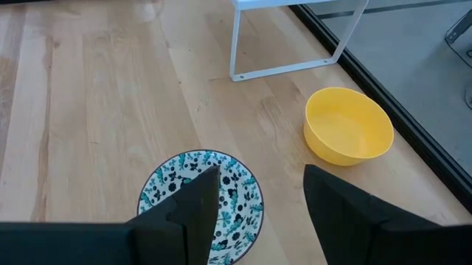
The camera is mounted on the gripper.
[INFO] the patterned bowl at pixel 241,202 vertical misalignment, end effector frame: 0.11m down
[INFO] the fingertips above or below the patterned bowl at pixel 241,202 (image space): above
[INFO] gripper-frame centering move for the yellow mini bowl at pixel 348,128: 0.16m right, then 0.06m down
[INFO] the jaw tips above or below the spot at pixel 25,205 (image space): above
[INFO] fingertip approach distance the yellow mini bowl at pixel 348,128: 0.25m
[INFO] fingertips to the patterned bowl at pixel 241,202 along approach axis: 0.13m
